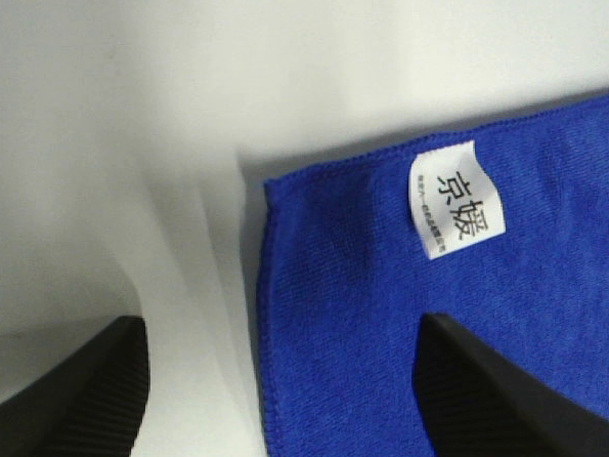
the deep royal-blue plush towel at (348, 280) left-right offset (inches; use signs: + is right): +0.8
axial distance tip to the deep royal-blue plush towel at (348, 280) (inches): 1.2
